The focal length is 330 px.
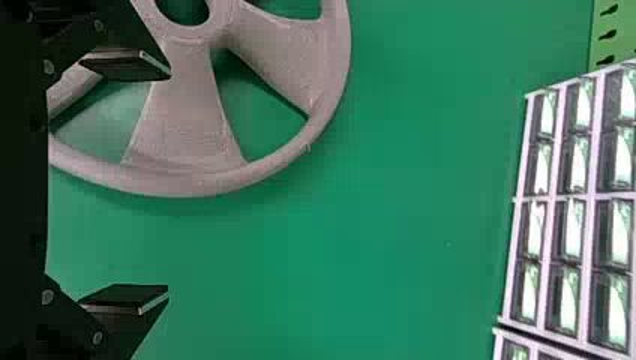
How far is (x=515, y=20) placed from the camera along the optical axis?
0.491m

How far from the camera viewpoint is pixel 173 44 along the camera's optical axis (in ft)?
0.913

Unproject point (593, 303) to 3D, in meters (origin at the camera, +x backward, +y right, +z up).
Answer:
(-0.333, 0.285, -0.125)

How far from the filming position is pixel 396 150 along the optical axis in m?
0.397

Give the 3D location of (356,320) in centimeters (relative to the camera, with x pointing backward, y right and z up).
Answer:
(-36.6, 4.2, -15.5)

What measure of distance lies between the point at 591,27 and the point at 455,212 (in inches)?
18.45

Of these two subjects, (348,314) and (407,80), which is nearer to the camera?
(348,314)

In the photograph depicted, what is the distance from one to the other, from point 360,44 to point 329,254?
250 millimetres

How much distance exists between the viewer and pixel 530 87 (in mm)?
487

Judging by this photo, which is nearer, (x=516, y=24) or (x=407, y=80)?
(x=407, y=80)

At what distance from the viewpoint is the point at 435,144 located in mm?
418

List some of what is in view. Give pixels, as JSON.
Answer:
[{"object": "gray wheel", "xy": [185, 113]}]

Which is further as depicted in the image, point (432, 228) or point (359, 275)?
point (432, 228)

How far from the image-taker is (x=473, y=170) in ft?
1.424

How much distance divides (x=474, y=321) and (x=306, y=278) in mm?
231

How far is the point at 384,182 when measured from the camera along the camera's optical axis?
389mm

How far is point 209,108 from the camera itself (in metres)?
0.296

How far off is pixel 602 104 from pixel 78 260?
0.574 m
